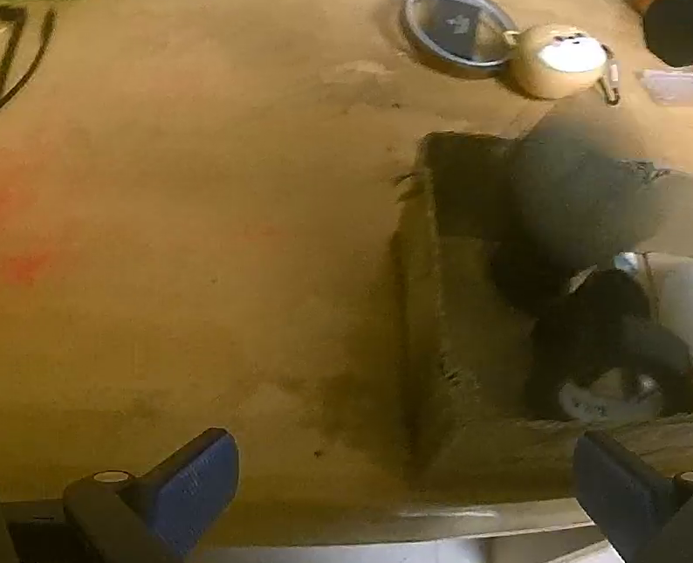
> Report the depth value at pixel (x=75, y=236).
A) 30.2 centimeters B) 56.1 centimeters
A
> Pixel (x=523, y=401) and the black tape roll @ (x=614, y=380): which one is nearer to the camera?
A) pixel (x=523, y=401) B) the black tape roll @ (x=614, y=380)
B
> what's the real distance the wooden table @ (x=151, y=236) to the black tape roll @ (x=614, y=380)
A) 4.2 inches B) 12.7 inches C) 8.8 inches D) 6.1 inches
C
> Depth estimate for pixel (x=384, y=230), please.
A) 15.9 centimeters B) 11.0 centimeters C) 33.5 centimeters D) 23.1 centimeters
C
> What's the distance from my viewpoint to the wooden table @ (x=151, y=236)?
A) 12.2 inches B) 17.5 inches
A
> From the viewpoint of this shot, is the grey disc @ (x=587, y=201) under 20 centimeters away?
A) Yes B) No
B
